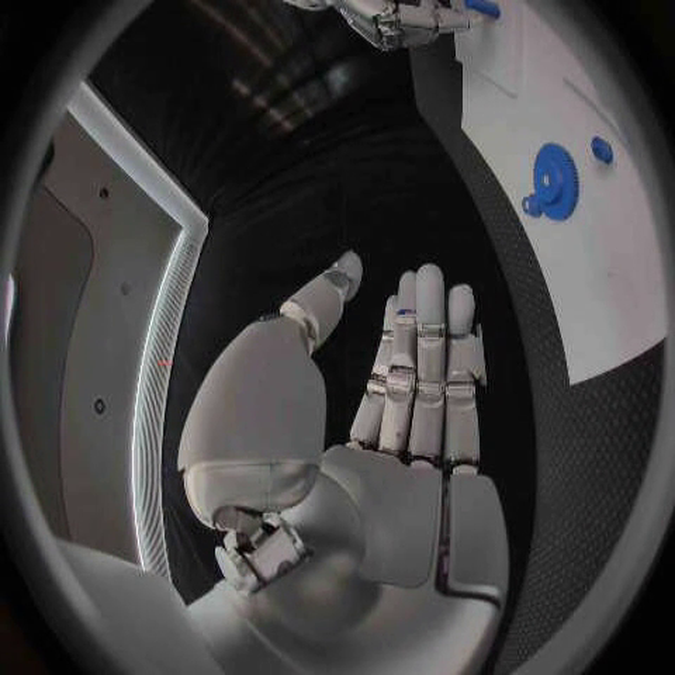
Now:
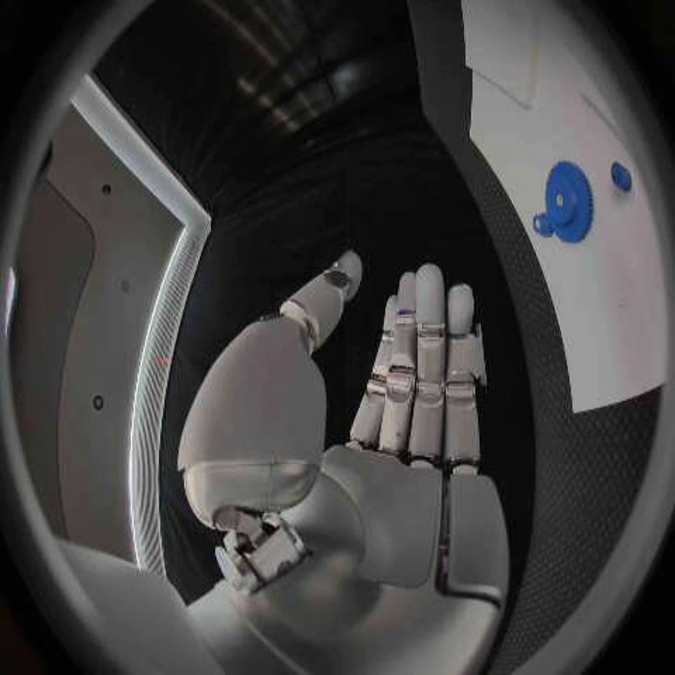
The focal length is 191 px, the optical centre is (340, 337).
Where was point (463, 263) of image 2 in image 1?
[461, 258]
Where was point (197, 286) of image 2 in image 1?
[196, 287]
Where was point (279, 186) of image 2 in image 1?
[276, 185]
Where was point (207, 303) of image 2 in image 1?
[206, 303]
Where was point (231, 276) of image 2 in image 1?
[230, 276]
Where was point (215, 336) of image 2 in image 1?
[215, 336]
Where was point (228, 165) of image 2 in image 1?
[225, 166]
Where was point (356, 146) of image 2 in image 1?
[352, 144]
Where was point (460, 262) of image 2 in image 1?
[458, 257]
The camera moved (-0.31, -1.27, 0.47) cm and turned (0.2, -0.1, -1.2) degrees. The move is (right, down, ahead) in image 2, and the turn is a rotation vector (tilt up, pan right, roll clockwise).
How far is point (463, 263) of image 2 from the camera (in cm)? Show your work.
Match in image 1: (461, 258)
Lens distortion: too large to triangulate
Depth by eye ≈ 50.0 cm
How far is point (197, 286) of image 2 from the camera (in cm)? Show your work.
Match in image 1: (196, 287)
Lens distortion: too large to triangulate
Depth by eye ≈ 119.8 cm
